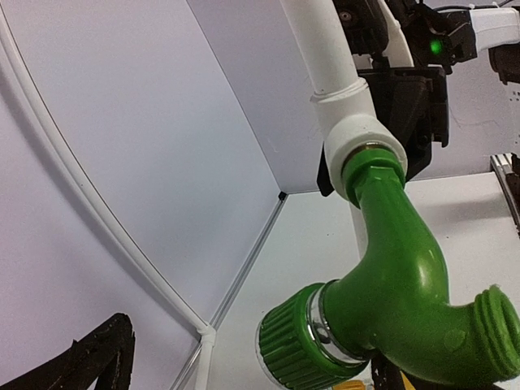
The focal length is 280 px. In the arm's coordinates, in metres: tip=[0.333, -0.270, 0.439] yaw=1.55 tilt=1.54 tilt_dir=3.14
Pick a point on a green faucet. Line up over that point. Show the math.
Green faucet: pixel (391, 309)
Going straight down, the gripper lands at: (253, 330)
Gap right in the picture ~ 0.046 m
Gap up in the picture ~ -0.018 m, ignoring height (the point only appears above the landing spot because of the viewpoint)
Picture right, in the arm's axes = (cos(yaw), sin(yaw)) = (cos(1.55), sin(1.55)) = (0.021, 1.000)
Picture up, in the arm's axes = (-sin(yaw), cos(yaw)) = (-1.000, 0.021)
Move = gap right * picture right + gap up * picture up = 0.046 * (0.021, 1.000) + (-0.018) * (-1.000, 0.021) = (0.019, 0.046) m
Target = tip + move = (0.333, -0.270) + (0.019, 0.046) = (0.352, -0.224) m
Length of the move = sqrt(0.019**2 + 0.046**2) = 0.050 m
Lined up before moving (within 0.02 m)? 0.050 >= 0.02, so no
